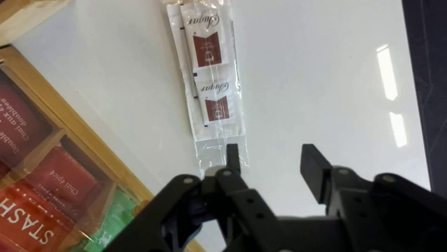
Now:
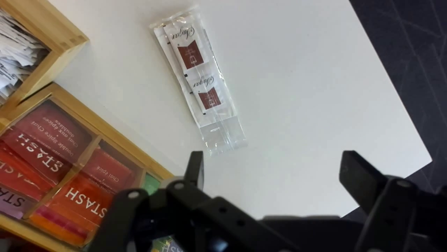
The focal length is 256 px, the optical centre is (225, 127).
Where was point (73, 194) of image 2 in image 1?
[6, 207]
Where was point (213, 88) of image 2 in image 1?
[224, 97]
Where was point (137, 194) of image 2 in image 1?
on the gripper
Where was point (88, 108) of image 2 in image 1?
[55, 89]
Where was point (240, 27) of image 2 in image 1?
[276, 29]
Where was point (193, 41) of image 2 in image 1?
[215, 33]
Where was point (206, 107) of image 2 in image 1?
[210, 118]
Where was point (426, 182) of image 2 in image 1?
hidden
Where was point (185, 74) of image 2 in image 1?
[195, 73]
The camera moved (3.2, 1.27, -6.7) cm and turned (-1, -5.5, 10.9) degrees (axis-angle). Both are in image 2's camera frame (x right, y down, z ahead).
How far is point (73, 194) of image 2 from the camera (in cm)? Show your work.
In image 1: (6, 207)
Lens distortion: small
Corrected for the turn = (6, 207) rotated by (1, 5.5, -10.9) degrees = (63, 232)
Shift in y = 232 − 194 = 38 px
Pixels from centre = 232 − 127 = 105 px
Depth = (focal length × move down − pixels from centre × move ahead) ÷ shift = (256 × 1.27 − 105 × (-6.7)) ÷ 38 = (325.12 − (-703.5)) ÷ 38 = 1028.62 ÷ 38 = 27.1 cm
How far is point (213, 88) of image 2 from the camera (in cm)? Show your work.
In image 1: (224, 97)
Lens distortion: small
Corrected for the turn = (224, 97) rotated by (1, 5.5, -10.9) degrees = (242, 91)
Shift in x = 242 − 213 = 29 px
Pixels from centre = 242 − 225 = 17 px
Depth = (focal length × move right − pixels from centre × move ahead) ÷ shift = (256 × 3.2 − 17 × (-6.7)) ÷ 29 = (819.2 − (-113.9)) ÷ 29 = 933.1 ÷ 29 = 32.2 cm
